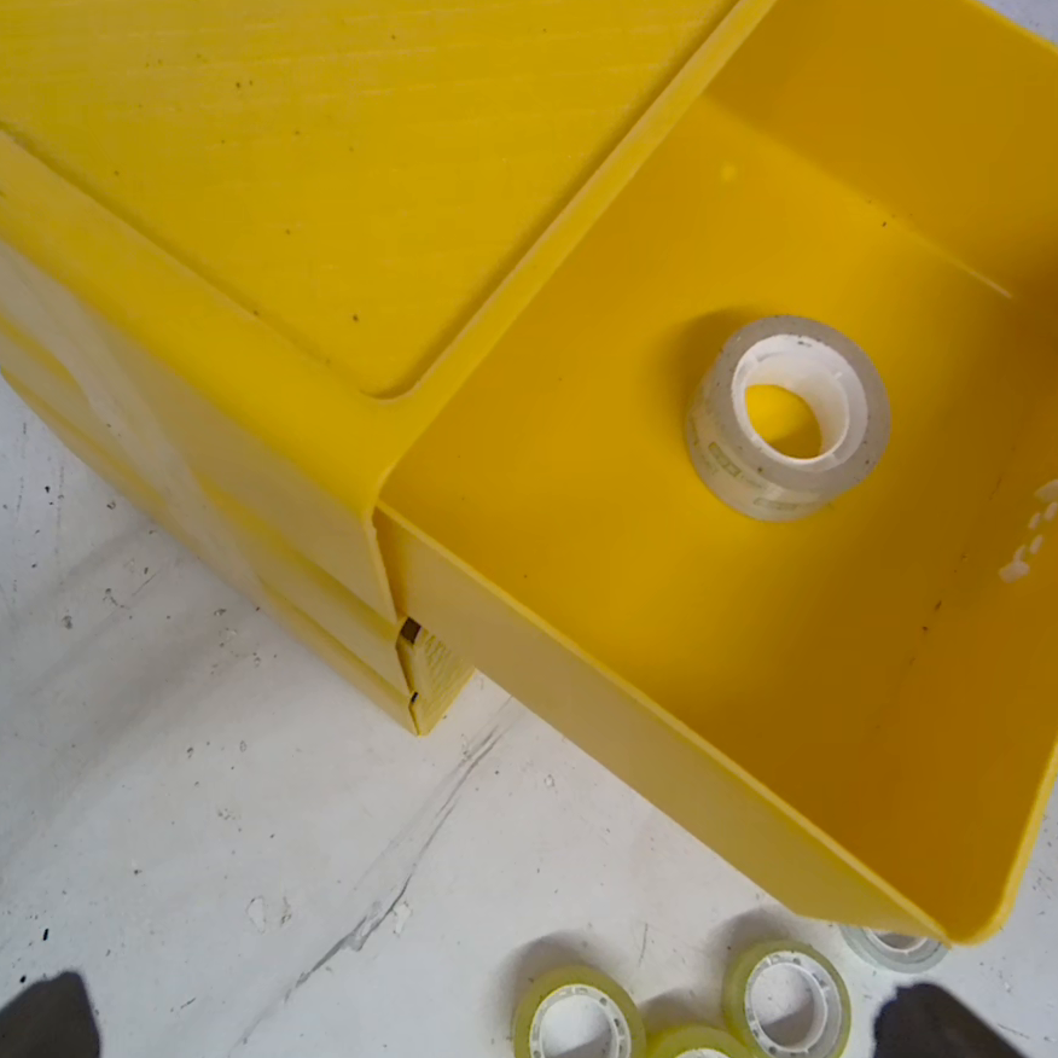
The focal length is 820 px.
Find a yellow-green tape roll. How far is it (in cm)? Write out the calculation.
Location: (783, 993)
Endpoints: (752, 1045), (830, 964)
Apparent span = √((830 - 752)² + (1045 - 964)²) = 112 px
True span ≈ 4.0 cm
Distance from the camera = focal length · true span / apparent span = 820 · 4.0 / 112 = 29.3 cm
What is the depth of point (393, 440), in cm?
13.4
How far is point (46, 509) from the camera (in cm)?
36.9
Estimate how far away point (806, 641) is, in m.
0.204
